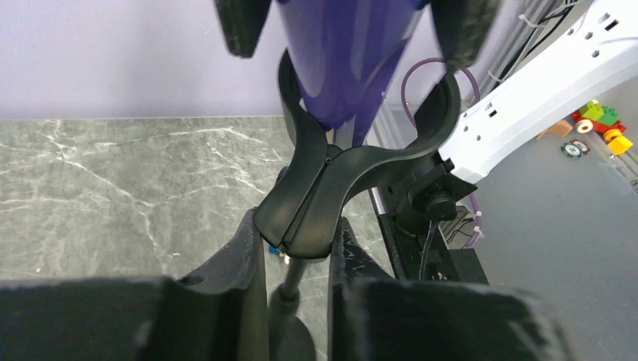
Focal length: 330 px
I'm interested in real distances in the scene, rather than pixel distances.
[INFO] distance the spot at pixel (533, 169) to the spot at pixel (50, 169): 31.3 inches
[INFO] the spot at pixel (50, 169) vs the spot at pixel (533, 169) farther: the spot at pixel (533, 169)
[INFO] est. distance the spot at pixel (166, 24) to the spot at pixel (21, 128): 11.3 inches
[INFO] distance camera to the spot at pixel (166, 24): 18.9 inches
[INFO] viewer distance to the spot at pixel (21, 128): 19.9 inches
